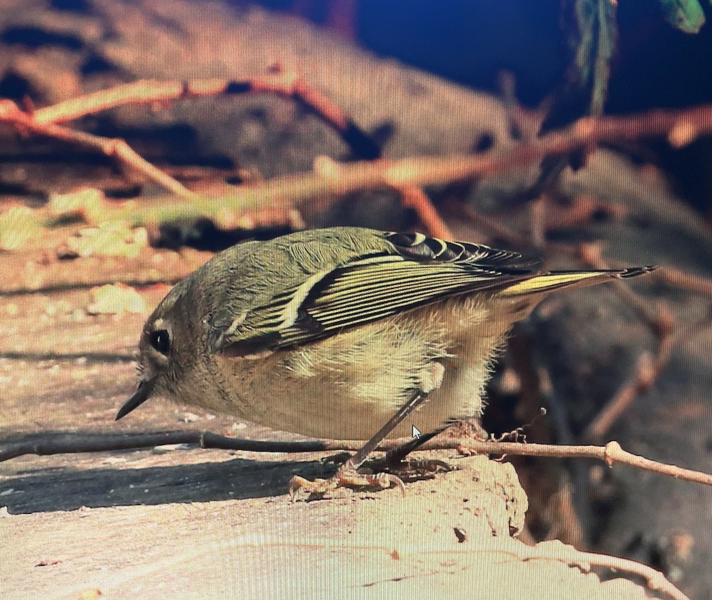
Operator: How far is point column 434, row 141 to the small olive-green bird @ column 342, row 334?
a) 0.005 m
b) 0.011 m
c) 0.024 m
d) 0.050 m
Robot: d)
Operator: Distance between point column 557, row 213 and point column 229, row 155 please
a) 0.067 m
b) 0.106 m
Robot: a)
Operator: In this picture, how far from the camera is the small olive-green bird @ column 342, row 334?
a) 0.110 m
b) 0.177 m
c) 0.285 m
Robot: b)
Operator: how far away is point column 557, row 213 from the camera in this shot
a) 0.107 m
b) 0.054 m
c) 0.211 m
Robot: c)
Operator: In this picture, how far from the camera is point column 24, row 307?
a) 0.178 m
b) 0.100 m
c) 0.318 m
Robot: a)
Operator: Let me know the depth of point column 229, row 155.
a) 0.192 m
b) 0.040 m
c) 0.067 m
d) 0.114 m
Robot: a)
